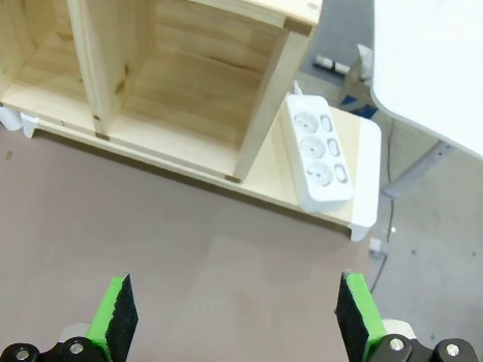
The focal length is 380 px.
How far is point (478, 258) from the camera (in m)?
1.690
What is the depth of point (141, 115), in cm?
51.4
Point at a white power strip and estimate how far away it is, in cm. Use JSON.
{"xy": [322, 178], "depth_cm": 49.7}
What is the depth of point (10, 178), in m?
0.510
